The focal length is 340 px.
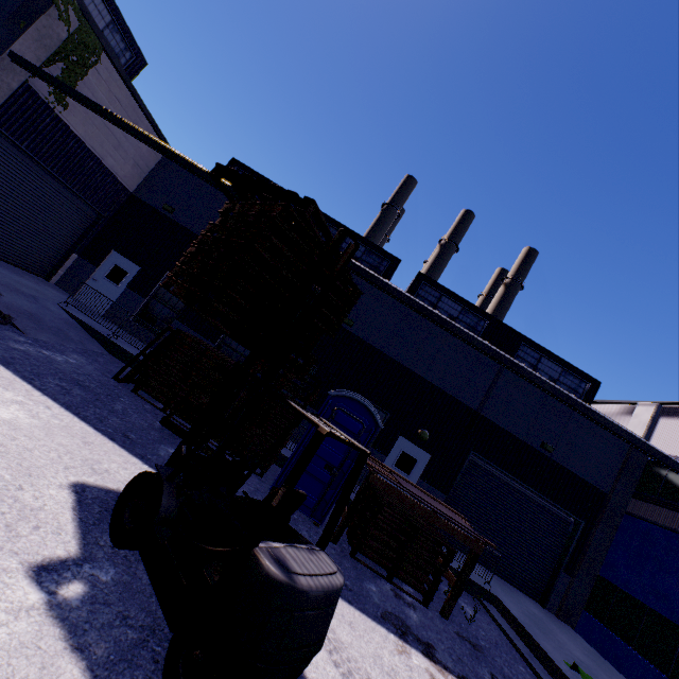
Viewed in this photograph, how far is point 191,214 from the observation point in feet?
48.6

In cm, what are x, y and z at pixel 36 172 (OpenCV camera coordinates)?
(-1011, -558, 1134)

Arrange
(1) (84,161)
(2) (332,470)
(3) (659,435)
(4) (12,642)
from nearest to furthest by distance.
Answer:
1. (4) (12,642)
2. (2) (332,470)
3. (1) (84,161)
4. (3) (659,435)

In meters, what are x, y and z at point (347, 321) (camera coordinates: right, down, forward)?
(0.33, -0.73, 14.13)

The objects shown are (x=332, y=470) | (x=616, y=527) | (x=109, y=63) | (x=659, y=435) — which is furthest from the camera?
(x=659, y=435)

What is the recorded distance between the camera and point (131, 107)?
1273 centimetres

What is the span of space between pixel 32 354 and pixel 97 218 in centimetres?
986

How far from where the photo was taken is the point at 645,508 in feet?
42.3

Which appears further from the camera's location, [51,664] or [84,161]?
[84,161]

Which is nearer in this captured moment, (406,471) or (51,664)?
(51,664)

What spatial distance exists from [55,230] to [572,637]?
2316 centimetres

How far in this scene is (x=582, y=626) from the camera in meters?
12.5

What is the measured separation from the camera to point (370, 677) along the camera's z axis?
406cm

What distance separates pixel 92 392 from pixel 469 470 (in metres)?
13.0

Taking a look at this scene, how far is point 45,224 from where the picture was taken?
12539 millimetres

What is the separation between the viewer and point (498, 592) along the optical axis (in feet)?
34.6

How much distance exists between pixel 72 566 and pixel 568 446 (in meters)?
16.0

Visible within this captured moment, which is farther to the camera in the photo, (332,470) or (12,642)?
(332,470)

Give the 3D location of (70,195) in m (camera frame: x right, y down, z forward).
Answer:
(-10.13, -5.42, 12.79)

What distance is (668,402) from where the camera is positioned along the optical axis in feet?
46.9

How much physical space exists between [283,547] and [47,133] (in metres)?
14.5

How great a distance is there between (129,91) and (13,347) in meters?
10.8

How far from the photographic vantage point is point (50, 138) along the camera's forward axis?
36.0ft
